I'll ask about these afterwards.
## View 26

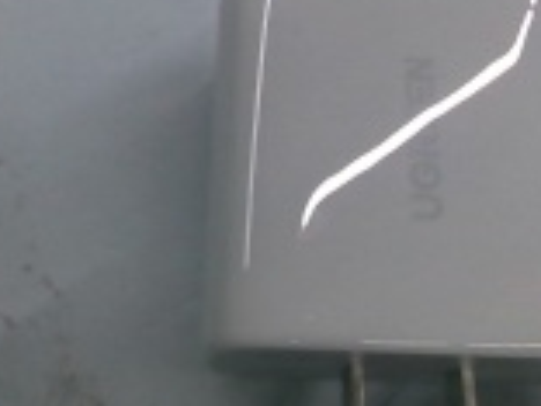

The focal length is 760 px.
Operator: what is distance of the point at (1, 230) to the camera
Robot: approximately 4.2 in
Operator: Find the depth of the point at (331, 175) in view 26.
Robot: approximately 3.3 in
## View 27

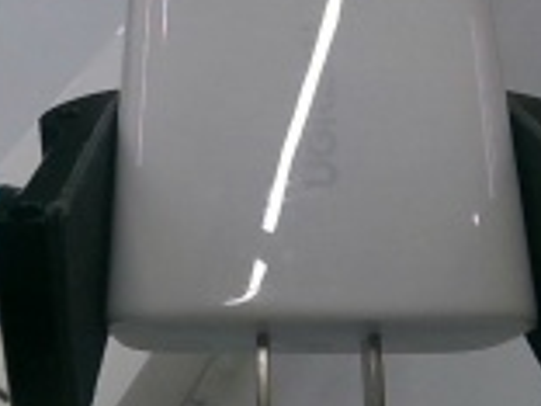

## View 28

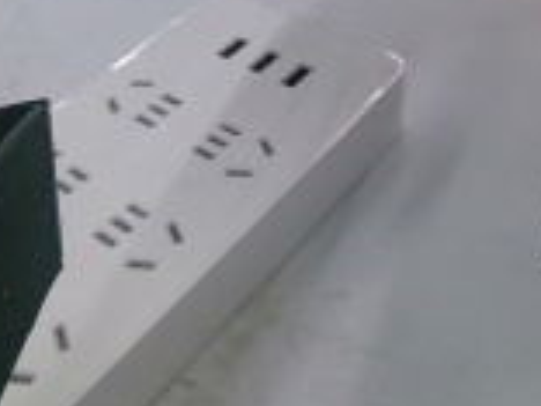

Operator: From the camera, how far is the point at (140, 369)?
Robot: approximately 7.7 in
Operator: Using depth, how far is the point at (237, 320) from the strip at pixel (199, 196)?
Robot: approximately 1.5 in
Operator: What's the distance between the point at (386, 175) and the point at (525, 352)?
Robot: approximately 3.0 in
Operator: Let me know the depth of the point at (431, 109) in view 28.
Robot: approximately 11.3 in
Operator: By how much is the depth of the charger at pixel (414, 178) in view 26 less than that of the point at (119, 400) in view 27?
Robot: 4.0 in
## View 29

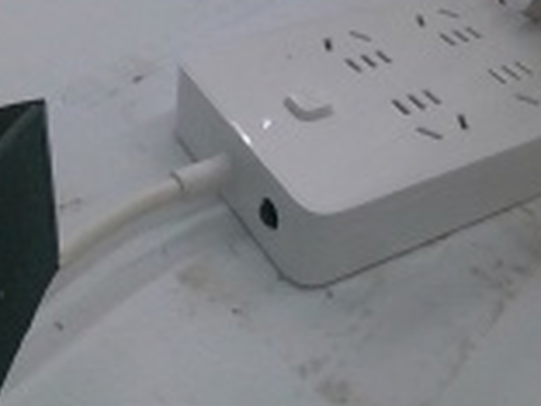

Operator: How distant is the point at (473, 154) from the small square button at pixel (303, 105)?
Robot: approximately 2.0 in
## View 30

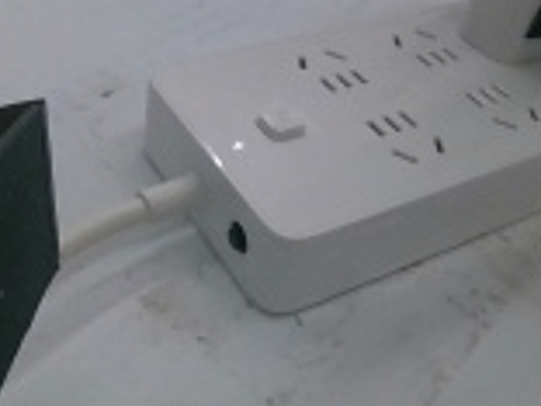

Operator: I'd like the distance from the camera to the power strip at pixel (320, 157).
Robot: approximately 8.5 in
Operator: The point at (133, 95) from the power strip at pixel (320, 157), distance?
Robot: approximately 3.7 in
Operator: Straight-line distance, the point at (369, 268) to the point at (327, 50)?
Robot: approximately 3.3 in
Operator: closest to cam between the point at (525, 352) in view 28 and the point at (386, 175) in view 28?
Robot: the point at (525, 352) in view 28
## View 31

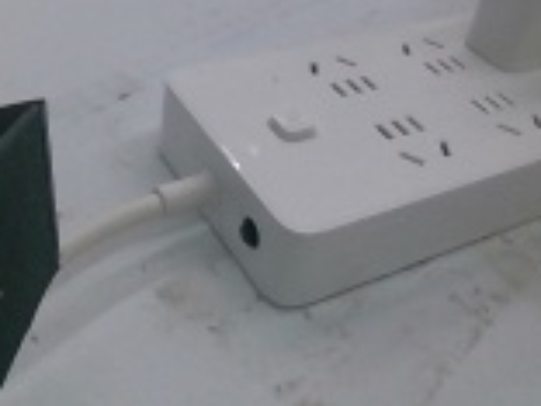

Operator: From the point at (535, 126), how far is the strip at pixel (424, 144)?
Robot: approximately 1.8 in
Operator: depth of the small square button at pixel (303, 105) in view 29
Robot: approximately 8.9 in
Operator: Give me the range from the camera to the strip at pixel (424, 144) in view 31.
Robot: approximately 9.4 in
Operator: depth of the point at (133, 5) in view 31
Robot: approximately 13.4 in
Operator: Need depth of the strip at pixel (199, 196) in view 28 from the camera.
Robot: approximately 8.7 in
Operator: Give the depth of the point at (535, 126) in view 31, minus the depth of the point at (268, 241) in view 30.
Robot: 2.5 in
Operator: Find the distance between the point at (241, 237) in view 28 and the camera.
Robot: approximately 8.3 in
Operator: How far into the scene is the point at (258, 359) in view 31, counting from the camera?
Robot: approximately 8.0 in
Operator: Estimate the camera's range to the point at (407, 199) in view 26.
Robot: approximately 3.3 in
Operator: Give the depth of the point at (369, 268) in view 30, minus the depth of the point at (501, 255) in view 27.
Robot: 5.4 in
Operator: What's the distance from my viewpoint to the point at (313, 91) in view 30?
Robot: approximately 9.5 in
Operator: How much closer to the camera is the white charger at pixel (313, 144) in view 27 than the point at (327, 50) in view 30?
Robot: 7.2 in
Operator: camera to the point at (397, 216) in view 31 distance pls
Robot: approximately 8.5 in
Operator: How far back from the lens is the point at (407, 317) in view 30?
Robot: approximately 8.5 in
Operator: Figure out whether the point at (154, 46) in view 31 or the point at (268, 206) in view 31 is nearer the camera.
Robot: the point at (268, 206) in view 31
